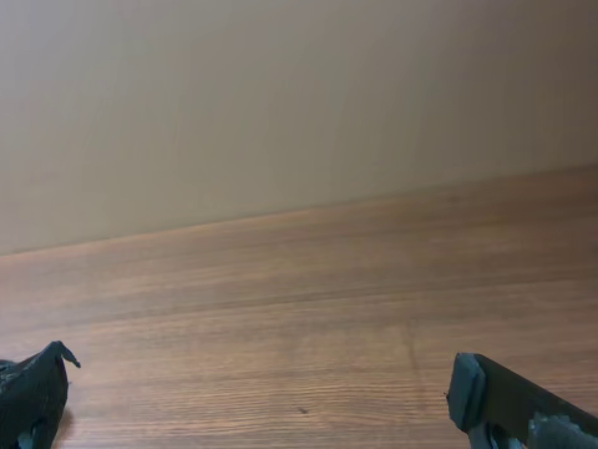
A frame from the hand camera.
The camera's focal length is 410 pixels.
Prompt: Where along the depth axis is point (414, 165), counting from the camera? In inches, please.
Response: Approximately 24.0 inches.

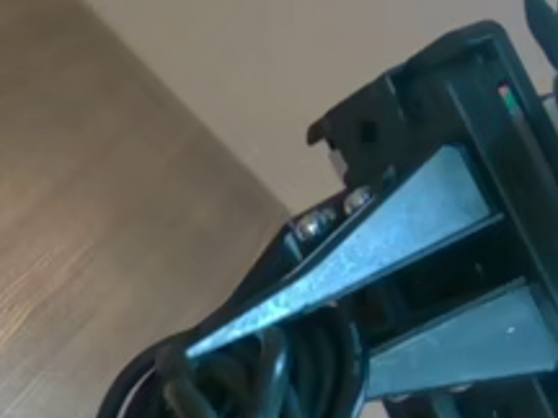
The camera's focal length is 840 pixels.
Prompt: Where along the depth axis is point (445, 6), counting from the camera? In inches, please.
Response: Approximately 32.0 inches.

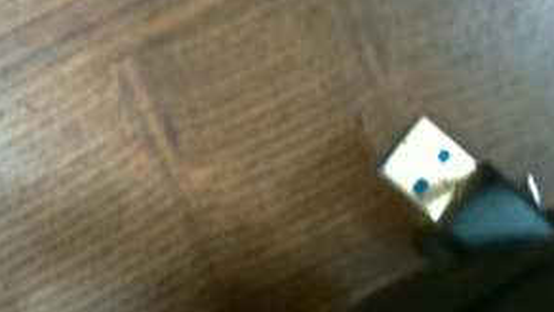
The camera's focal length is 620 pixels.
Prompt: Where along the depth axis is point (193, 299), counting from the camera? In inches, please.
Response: Approximately 4.0 inches.

